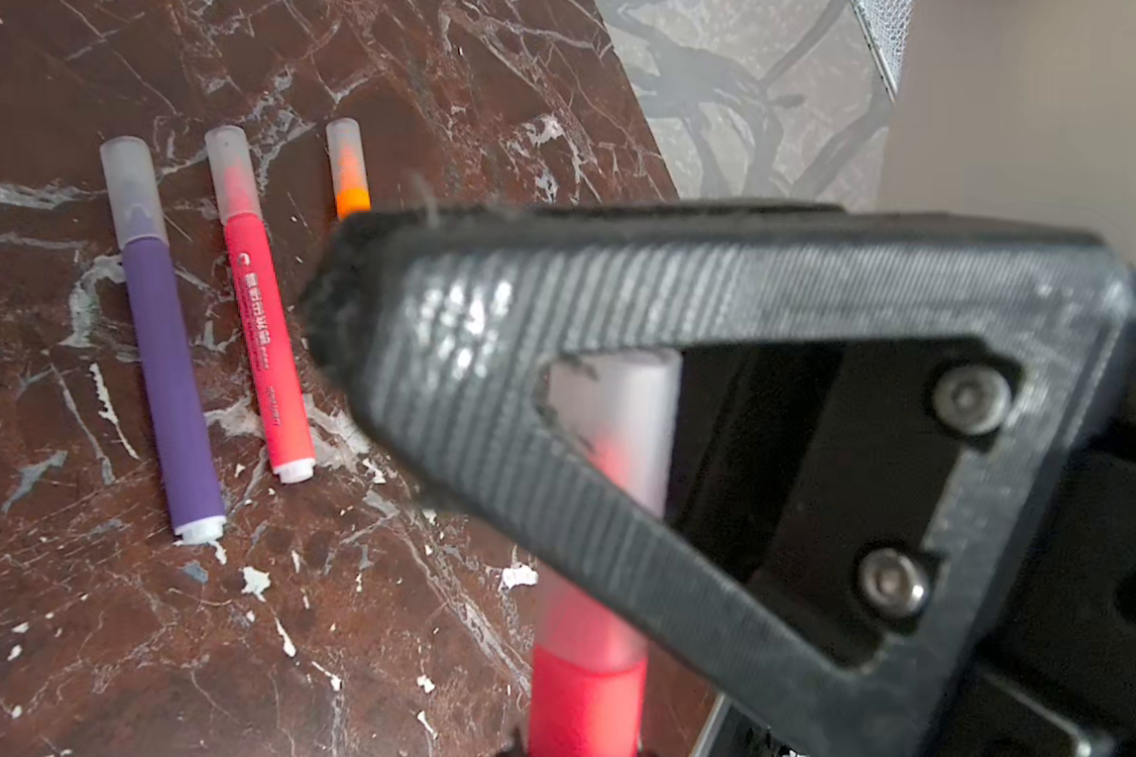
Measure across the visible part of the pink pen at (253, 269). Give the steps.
Real size ≈ 13.7 cm
Opposite edges: (224, 125), (296, 482)
Size in the image = √((296 − 224)² + (482 − 125)²) = 364 px
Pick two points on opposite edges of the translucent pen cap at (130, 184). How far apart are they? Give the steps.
Real size ≈ 3.5 cm
Opposite edges: (122, 137), (141, 238)
Size in the image = √((141 − 122)² + (238 − 137)²) = 103 px
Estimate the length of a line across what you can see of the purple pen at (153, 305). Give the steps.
Real size ≈ 13.6 cm
Opposite edges: (118, 138), (203, 543)
Size in the image = √((203 − 118)² + (543 − 138)²) = 414 px
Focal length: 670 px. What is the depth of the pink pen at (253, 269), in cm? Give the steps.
Depth = focal length × real size ÷ size in the image = 670 × 13.7 ÷ 364 = 25.2 cm
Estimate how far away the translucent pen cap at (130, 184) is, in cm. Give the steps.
Depth = focal length × real size ÷ size in the image = 670 × 3.5 ÷ 103 = 22.8 cm
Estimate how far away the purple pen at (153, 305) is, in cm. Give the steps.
Depth = focal length × real size ÷ size in the image = 670 × 13.6 ÷ 414 = 22.0 cm
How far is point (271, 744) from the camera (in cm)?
22.6
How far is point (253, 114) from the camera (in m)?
0.295
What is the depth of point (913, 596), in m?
0.076
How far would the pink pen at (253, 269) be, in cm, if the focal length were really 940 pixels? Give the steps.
Depth = focal length × real size ÷ size in the image = 940 × 13.7 ÷ 364 = 35.4 cm
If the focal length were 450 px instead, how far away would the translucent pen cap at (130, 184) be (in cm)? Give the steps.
Depth = focal length × real size ÷ size in the image = 450 × 3.5 ÷ 103 = 15.3 cm
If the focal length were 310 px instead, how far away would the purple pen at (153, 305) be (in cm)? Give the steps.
Depth = focal length × real size ÷ size in the image = 310 × 13.6 ÷ 414 = 10.2 cm
